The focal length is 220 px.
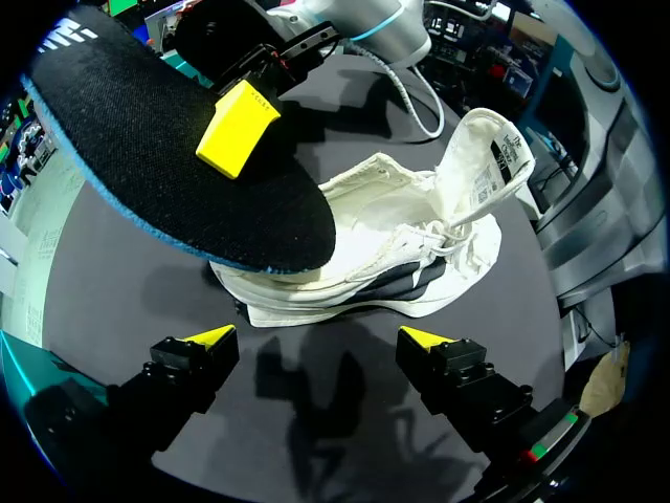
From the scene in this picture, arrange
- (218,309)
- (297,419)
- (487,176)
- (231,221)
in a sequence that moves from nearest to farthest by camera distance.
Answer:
(231,221) < (487,176) < (297,419) < (218,309)

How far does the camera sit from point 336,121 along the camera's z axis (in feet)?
1.130

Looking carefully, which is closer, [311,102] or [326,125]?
[326,125]

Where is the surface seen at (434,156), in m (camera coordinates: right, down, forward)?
(0.182, -0.159, 0.320)

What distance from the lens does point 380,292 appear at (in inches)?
5.76

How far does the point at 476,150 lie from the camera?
11.5 centimetres

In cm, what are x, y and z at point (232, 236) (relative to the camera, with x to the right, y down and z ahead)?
(-3.3, -0.5, 7.1)

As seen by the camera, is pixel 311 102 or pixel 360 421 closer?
pixel 360 421

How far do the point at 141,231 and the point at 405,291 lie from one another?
1.071 feet

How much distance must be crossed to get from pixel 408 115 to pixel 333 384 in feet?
1.583

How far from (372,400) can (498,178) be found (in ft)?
0.663

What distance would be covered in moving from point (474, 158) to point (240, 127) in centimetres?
14.5

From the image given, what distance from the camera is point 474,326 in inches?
7.80

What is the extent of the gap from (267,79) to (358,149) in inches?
9.71

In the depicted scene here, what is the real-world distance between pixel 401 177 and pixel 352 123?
0.269 metres

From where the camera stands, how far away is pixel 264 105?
80 millimetres

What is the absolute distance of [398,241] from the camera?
0.114 metres

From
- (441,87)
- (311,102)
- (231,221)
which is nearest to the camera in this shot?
(231,221)

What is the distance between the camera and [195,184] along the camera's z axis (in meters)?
0.063

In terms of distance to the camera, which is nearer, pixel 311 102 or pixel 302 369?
pixel 302 369

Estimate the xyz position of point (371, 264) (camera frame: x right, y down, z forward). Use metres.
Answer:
(0.023, 0.007, 0.119)

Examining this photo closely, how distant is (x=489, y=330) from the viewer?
19.5 centimetres

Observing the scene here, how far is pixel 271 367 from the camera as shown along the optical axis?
17.4cm
